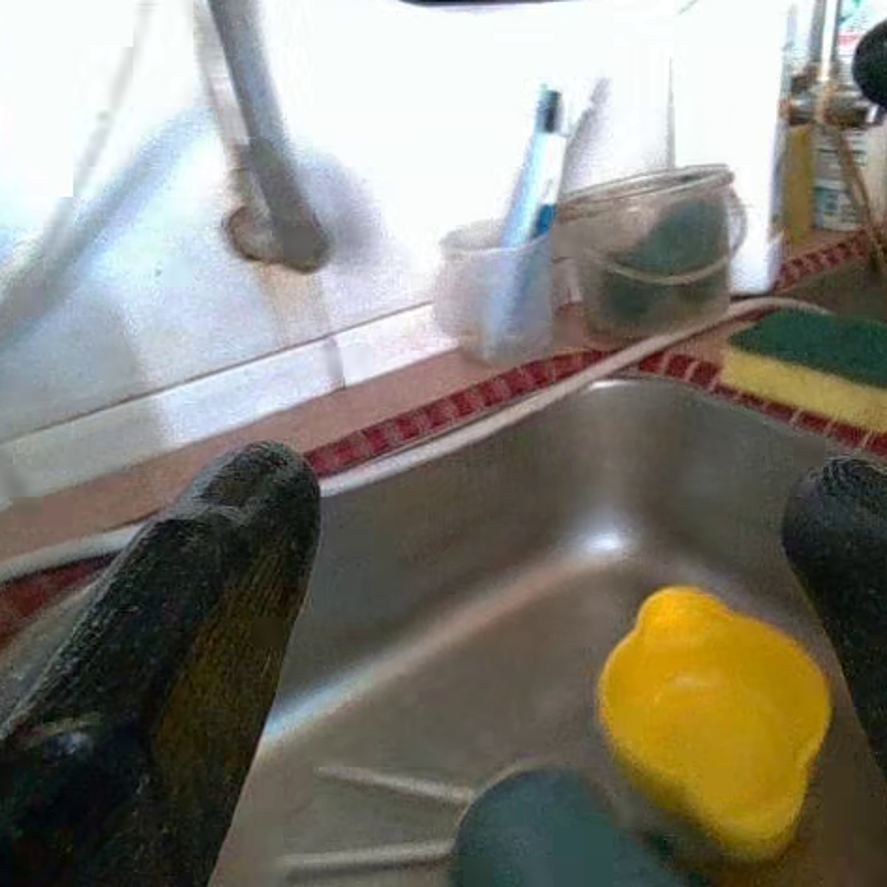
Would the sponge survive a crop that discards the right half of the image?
no

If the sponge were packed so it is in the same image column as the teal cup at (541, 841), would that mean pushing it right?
no

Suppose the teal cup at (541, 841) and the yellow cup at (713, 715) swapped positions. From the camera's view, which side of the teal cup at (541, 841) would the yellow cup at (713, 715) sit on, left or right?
left

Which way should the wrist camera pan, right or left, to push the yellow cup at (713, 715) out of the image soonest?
left

